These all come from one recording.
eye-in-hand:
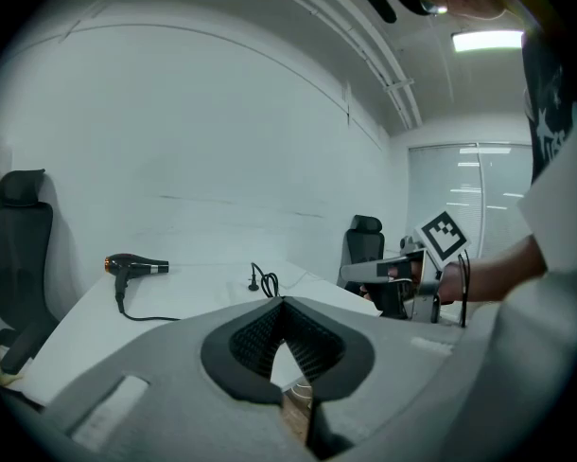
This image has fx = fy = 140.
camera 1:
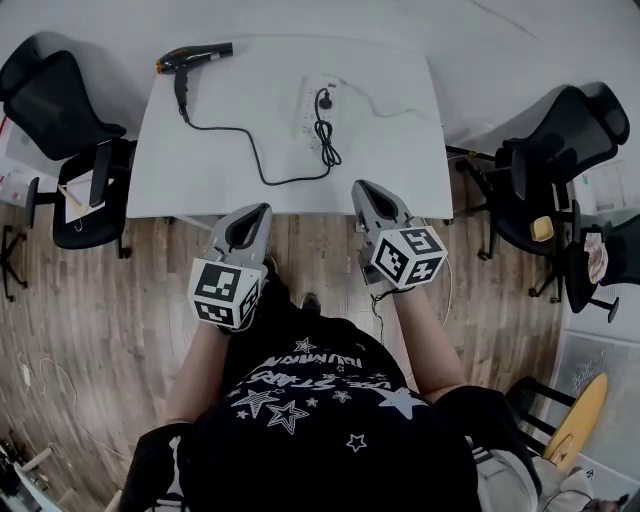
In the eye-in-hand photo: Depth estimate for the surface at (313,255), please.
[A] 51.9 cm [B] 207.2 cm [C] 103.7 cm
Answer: C
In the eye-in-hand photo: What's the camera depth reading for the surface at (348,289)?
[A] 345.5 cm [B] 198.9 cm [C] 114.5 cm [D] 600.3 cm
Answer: C
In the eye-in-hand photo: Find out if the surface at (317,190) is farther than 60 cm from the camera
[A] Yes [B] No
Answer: A
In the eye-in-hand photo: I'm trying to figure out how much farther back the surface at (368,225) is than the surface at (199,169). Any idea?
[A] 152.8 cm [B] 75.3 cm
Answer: B
